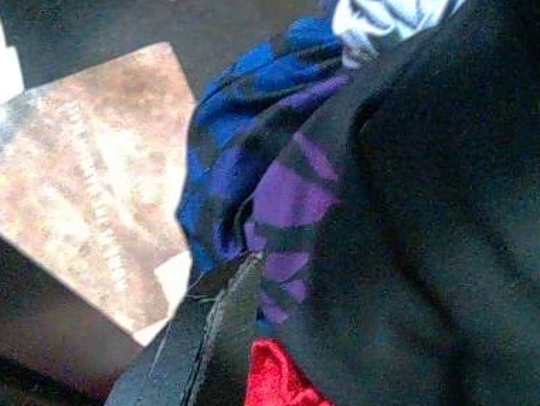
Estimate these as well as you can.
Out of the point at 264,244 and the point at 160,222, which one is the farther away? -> The point at 160,222.
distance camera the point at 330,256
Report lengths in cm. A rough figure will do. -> 20 cm.
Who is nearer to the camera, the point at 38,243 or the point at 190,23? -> The point at 38,243.
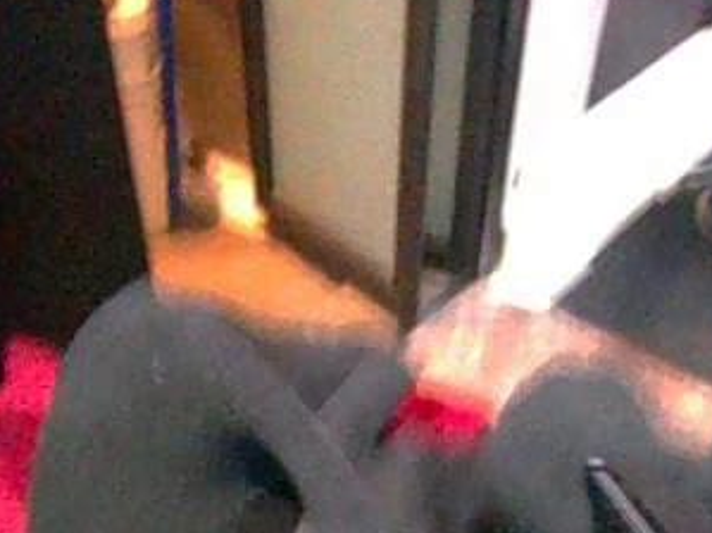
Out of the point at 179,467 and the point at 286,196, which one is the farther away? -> The point at 286,196.
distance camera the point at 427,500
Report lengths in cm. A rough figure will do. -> 13 cm.
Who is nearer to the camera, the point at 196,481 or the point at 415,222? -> The point at 196,481.
